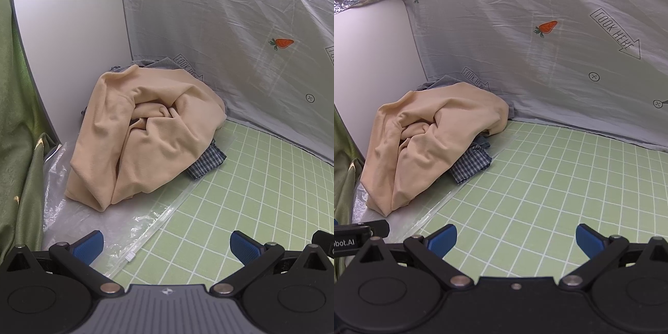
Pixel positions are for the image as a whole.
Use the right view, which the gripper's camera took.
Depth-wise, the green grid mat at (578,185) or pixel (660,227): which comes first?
pixel (660,227)

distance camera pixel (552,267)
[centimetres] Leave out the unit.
25.5

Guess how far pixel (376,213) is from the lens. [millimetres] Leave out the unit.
391

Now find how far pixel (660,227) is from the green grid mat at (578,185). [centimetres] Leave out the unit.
19.4

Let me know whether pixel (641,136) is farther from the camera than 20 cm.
yes

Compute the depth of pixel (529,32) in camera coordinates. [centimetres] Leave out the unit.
42.0

